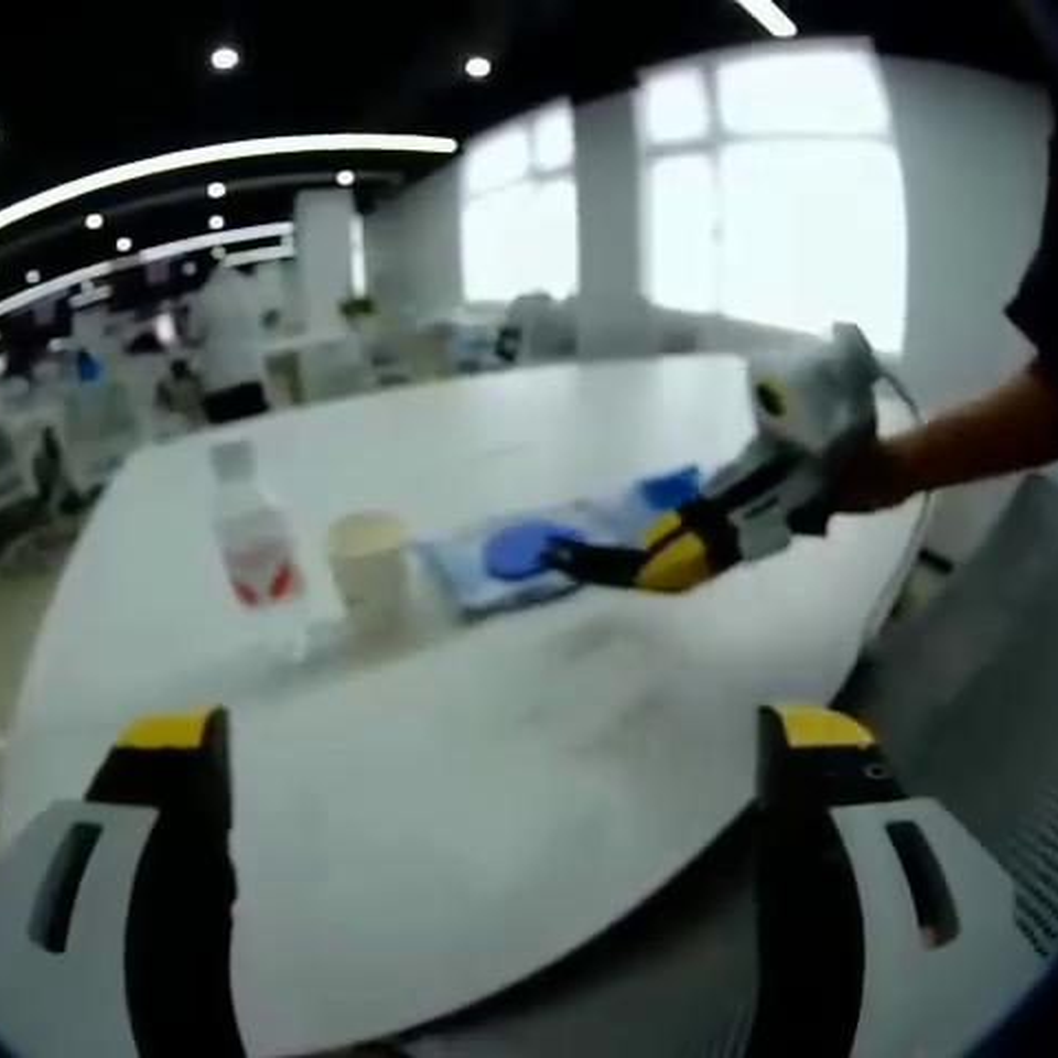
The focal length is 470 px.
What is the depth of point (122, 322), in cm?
226.5
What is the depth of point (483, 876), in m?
0.19
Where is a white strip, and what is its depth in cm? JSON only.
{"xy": [349, 142], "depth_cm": 340.1}
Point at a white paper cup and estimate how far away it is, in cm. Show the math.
Location: (369, 538)
Endpoints: (365, 512), (371, 635)
Size in pixels = √((371 - 365)² + (635 - 512)²) = 123 px
Actual size ≈ 9.9 cm
Depth = focal length × actual size / size in pixels = 470 × 9.9 / 123 = 37.8 cm
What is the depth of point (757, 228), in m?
1.94
